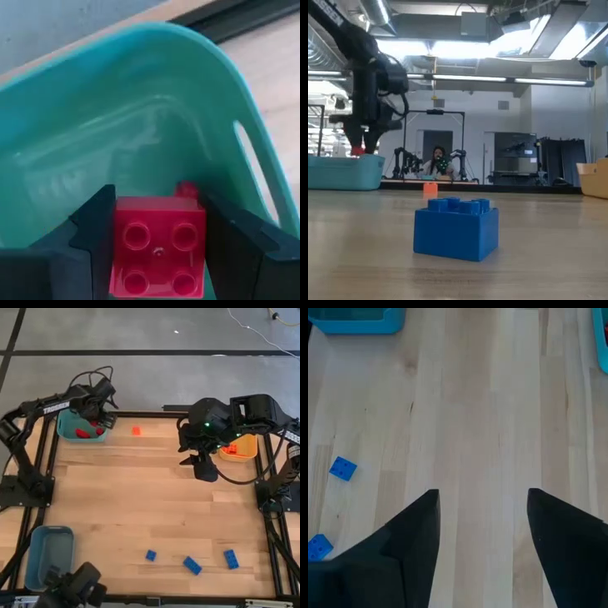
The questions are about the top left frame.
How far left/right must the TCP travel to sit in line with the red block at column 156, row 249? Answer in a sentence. Relative to the jaws, the side-to-side position of the red block at column 156, row 249 is 0.3 centimeters left.
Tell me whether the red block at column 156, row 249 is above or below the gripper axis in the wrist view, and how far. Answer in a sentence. Viewed through the wrist-mounted camera, the red block at column 156, row 249 is displaced vertically from the gripper's boresight by 0.4 centimeters down.
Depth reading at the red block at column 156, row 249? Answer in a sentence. In camera coordinates, the red block at column 156, row 249 has a depth of 8.8 centimeters.
